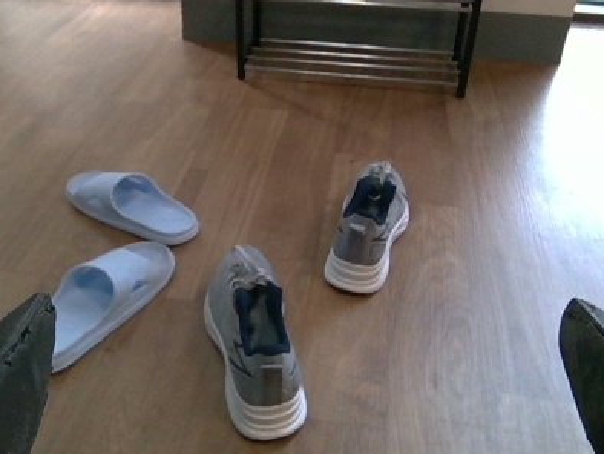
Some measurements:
Please report the distance between the lens and the surface at (275, 117). Report lengths in metres. Just the number. -> 1.22
Estimate how far from the lens the surface at (365, 177) is. Report lengths in metres. Just the number. -> 0.87
Guess how far the surface at (213, 253) is from the lens. Report lengths in metres. Just the number. -> 0.87
How much distance separates the camera from the surface at (134, 428) in metres? Just the number. -> 0.66
